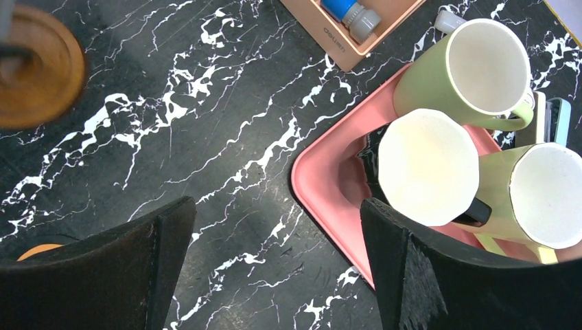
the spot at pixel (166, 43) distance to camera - 11.6 in.
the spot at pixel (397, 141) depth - 8.2 in.
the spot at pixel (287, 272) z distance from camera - 11.7 in.
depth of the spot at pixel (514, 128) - 11.1 in.
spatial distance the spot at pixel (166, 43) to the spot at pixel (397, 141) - 9.5 in.
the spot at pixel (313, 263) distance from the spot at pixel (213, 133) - 6.5 in.
